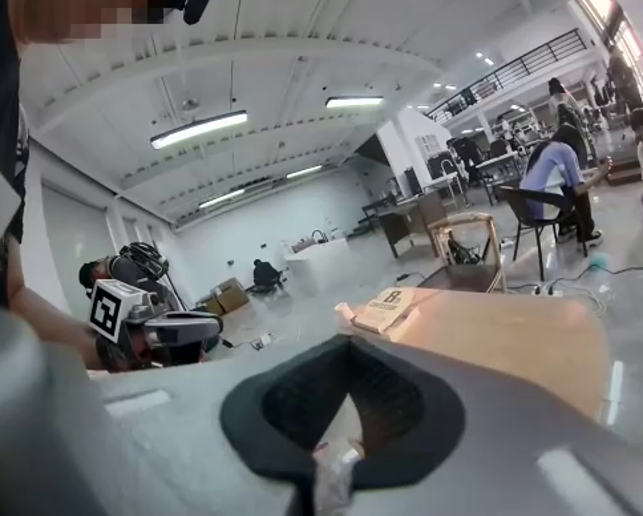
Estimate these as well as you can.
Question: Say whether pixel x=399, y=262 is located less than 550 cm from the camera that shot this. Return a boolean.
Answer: true

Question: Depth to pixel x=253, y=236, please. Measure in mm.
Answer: ~4995 mm

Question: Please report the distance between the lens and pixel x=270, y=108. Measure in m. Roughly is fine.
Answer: ~2.63 m

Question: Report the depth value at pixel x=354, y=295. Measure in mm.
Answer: ~2429 mm

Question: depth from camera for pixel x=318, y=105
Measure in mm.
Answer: ~3019 mm

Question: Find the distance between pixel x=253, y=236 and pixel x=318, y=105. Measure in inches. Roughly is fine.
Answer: ~132 in

